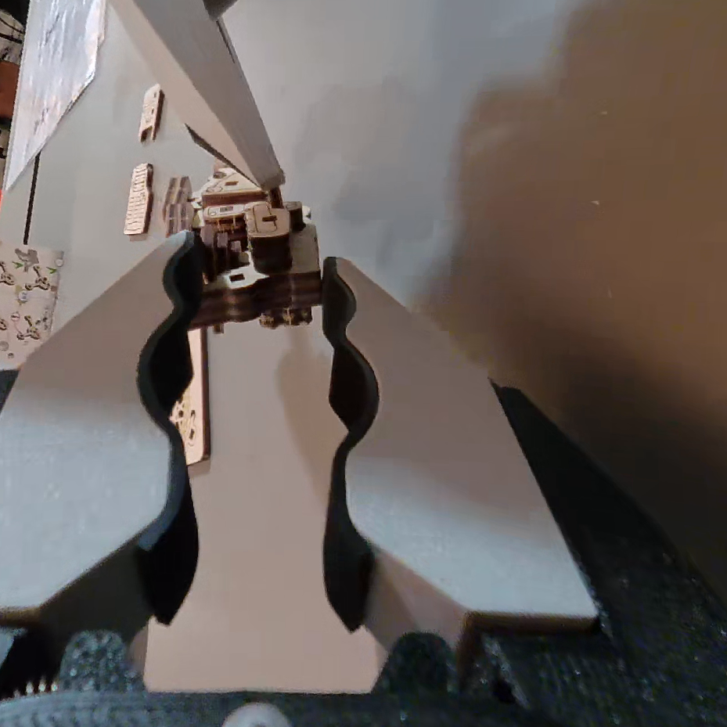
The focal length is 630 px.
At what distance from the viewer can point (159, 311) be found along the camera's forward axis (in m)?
0.10

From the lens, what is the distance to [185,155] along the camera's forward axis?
0.28 metres

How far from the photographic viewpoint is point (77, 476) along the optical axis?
75 mm

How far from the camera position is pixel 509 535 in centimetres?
7.7

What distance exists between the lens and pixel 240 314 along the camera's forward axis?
0.14 m

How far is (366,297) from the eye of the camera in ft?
0.38

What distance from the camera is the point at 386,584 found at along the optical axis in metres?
0.07

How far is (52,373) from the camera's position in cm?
8.8

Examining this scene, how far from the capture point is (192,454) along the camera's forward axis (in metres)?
0.24
